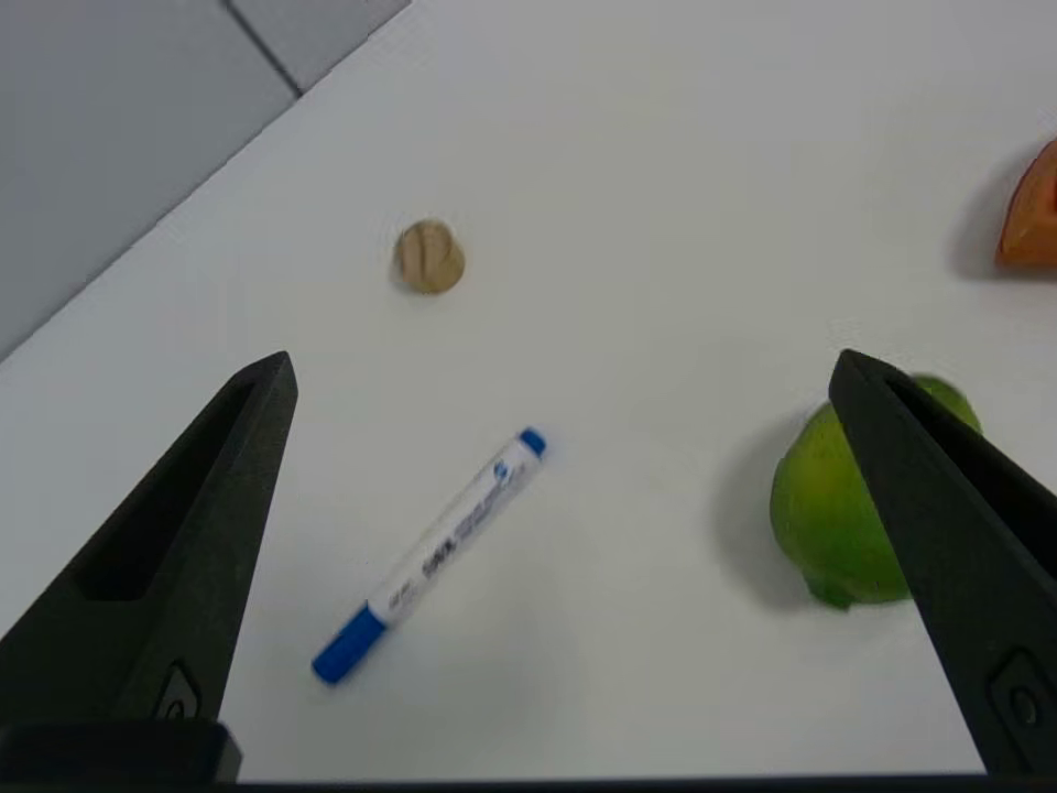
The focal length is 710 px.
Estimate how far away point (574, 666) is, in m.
0.30
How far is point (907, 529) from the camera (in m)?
0.10
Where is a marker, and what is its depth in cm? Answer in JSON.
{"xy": [431, 552], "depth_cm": 31.3}
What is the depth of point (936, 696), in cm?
25.7
